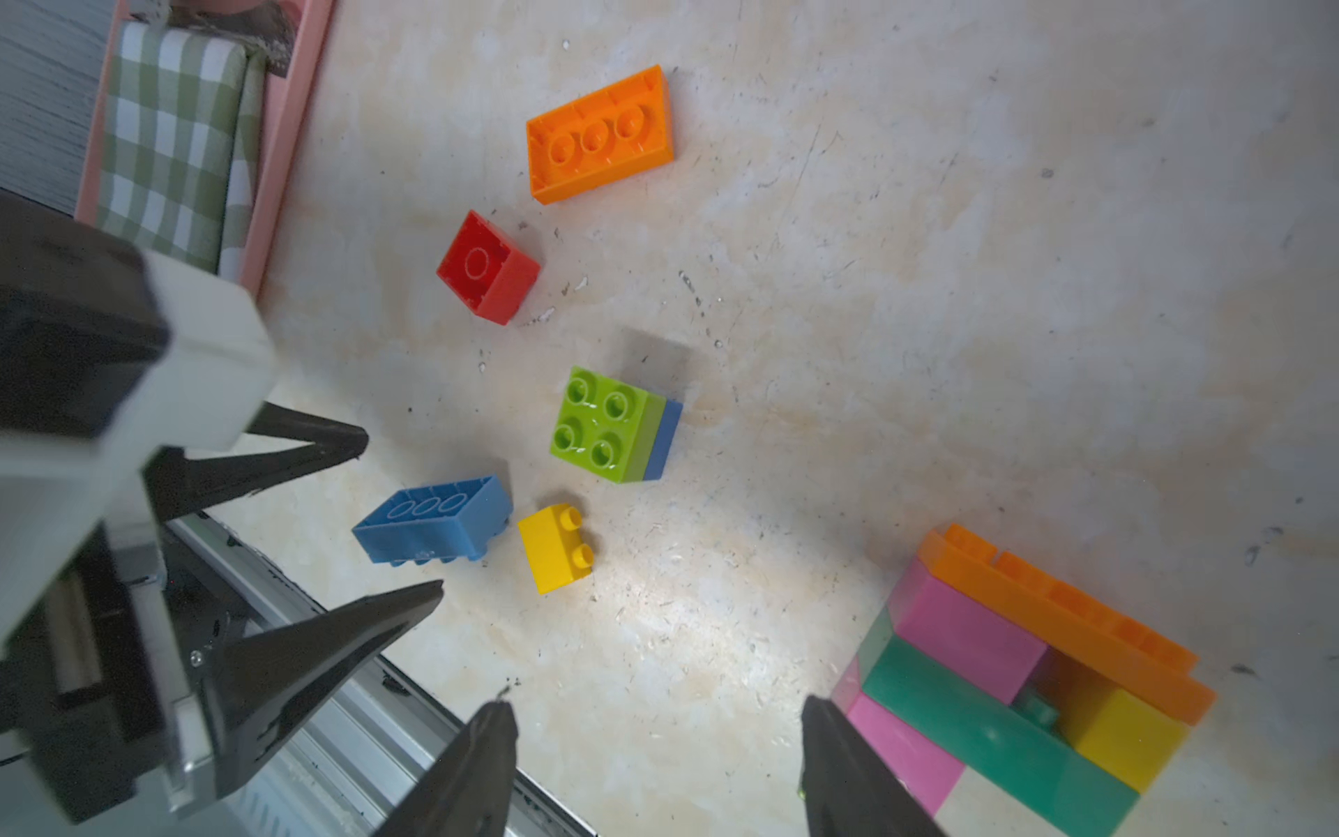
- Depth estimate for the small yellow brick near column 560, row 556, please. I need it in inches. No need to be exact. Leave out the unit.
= 8
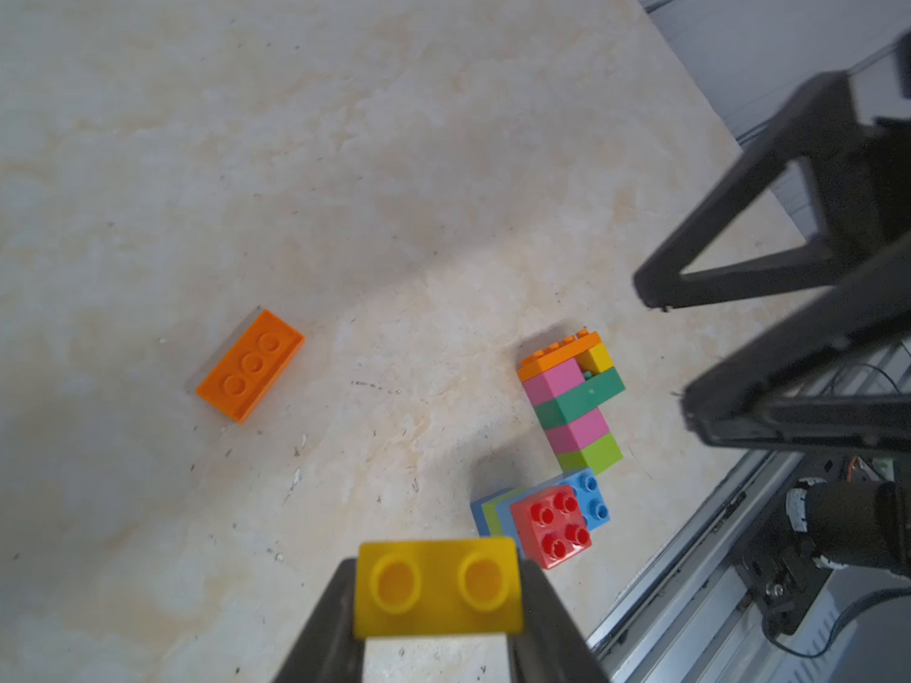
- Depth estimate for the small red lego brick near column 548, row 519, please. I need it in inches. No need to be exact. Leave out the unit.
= 8
